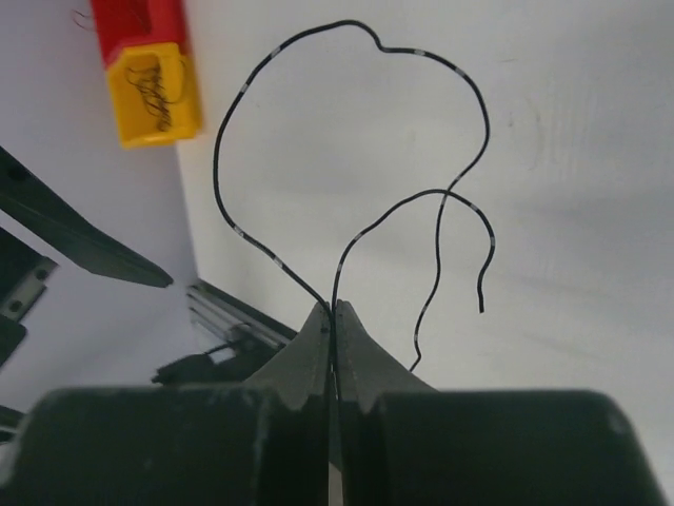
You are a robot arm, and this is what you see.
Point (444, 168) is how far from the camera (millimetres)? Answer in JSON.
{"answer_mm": 292}

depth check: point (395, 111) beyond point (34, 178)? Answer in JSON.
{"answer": true}

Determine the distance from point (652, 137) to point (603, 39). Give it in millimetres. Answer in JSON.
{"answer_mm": 54}

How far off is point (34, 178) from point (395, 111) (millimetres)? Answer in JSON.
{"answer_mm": 236}

